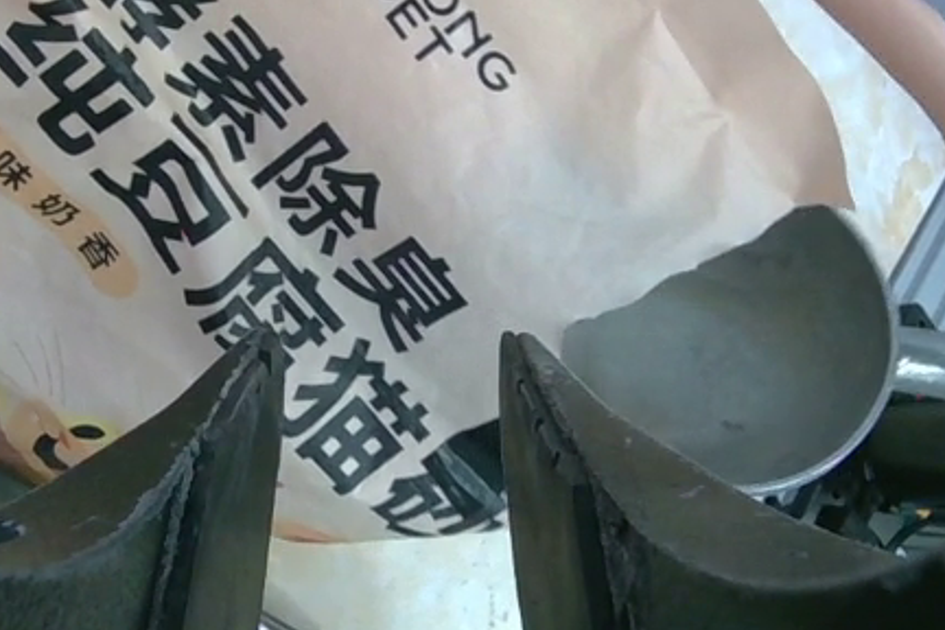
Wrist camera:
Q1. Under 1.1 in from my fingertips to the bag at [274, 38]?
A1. No.

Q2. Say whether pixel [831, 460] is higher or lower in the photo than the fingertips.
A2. Lower.

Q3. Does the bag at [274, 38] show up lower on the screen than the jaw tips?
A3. No.

